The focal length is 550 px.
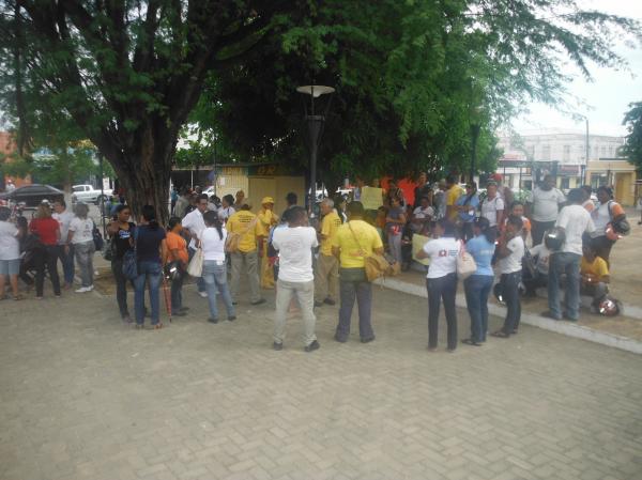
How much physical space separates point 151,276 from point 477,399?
461cm

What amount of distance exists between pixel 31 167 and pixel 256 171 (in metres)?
22.2

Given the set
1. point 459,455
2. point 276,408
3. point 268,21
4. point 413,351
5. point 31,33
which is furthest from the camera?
point 268,21

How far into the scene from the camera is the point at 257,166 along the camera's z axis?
50.2 feet

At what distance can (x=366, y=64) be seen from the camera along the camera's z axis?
1007cm

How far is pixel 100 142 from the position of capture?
1002 cm

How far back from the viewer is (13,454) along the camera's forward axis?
14.0 ft

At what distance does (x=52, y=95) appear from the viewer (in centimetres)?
835

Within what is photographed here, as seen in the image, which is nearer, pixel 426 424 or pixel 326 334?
pixel 426 424

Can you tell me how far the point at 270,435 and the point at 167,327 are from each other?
146 inches

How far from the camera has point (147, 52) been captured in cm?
910

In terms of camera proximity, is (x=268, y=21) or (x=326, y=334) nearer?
(x=326, y=334)

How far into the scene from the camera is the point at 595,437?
4555 millimetres

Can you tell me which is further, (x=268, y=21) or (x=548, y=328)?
(x=268, y=21)

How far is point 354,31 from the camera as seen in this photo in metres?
8.88

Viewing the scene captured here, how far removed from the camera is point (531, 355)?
6.59 m

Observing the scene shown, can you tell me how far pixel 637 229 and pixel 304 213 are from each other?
56.0 feet

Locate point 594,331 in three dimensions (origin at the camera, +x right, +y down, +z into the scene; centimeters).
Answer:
(354, 119, 711)

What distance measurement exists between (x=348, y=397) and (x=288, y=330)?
2.39m

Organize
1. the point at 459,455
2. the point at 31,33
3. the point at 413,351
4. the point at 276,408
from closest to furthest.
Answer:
the point at 459,455, the point at 276,408, the point at 413,351, the point at 31,33

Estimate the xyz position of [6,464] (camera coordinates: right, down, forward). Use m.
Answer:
(-2.36, 1.69, 4.13)

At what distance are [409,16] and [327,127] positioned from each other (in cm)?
482

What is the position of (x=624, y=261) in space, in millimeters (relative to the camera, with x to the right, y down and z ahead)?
(6584, 464, 11914)
